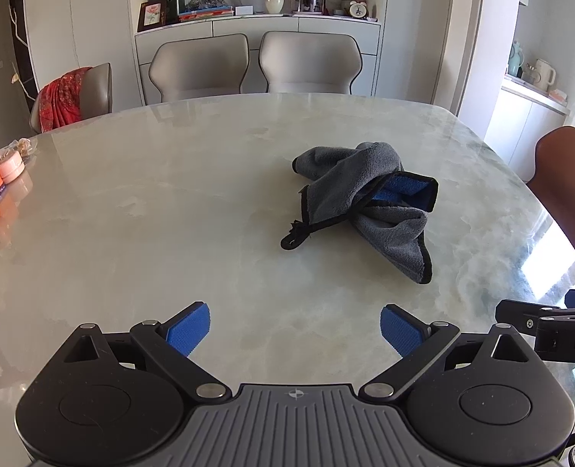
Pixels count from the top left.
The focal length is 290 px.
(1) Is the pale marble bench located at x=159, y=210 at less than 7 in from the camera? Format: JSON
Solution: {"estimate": false}
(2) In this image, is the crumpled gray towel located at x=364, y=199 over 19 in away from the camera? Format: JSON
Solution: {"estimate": false}
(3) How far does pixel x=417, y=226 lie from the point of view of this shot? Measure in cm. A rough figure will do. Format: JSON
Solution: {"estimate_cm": 29}
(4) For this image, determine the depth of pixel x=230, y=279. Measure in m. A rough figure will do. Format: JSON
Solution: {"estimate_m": 0.29}
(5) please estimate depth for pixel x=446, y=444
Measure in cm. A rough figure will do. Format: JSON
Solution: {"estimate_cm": 4}
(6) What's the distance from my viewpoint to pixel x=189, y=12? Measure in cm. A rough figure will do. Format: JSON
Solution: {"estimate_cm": 111}
